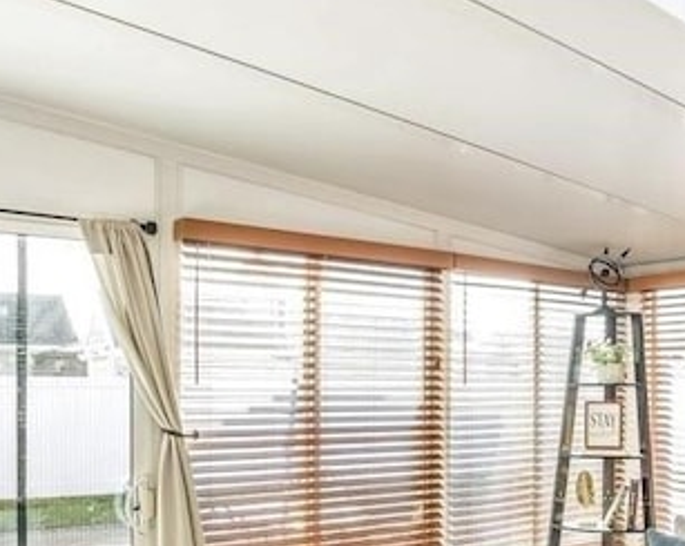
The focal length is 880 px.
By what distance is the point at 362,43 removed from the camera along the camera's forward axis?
8.08 feet

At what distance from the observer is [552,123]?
2.87 m

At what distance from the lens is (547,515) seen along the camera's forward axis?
443cm

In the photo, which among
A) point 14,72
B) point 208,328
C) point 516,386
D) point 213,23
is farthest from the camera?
point 516,386

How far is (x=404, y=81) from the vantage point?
2676 millimetres

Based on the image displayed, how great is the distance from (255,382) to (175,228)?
69cm

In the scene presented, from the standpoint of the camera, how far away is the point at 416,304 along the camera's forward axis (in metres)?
4.10

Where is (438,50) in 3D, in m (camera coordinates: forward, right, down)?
(2.45, 0.27, -0.60)

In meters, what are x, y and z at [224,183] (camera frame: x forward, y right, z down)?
(3.66, -0.46, -0.35)

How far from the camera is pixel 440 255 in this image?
4120mm

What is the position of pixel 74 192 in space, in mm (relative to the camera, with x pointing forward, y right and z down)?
(3367, -957, -281)

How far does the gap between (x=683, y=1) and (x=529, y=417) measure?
2.72 m

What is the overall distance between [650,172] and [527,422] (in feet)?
5.46

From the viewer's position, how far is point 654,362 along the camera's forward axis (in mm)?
4588

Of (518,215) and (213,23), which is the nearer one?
(213,23)

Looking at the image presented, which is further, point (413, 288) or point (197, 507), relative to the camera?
point (413, 288)

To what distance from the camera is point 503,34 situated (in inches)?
90.2

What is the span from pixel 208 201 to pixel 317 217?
49 cm

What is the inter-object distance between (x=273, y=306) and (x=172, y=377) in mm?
533

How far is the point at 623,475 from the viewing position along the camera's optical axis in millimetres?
4429

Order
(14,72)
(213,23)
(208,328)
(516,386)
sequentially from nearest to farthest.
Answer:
(213,23) < (14,72) < (208,328) < (516,386)

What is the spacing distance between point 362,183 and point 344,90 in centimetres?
102

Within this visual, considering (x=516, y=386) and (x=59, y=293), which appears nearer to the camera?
(x=59, y=293)
